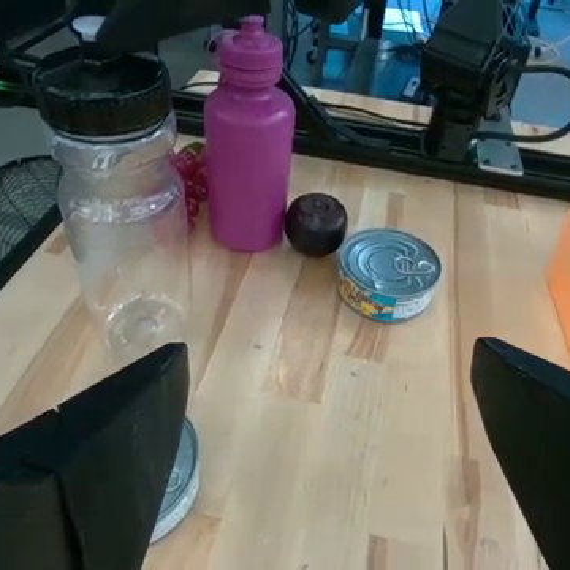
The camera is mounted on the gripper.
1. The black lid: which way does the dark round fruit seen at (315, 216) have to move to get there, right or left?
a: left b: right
a
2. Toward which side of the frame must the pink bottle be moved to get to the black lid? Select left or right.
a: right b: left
b
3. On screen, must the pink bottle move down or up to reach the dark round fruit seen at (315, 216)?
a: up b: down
b
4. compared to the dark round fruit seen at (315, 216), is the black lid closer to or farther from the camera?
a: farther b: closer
b
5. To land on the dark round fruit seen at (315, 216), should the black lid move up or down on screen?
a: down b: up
a
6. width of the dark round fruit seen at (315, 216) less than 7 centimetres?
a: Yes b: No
a
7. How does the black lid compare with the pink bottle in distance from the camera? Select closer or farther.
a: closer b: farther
a
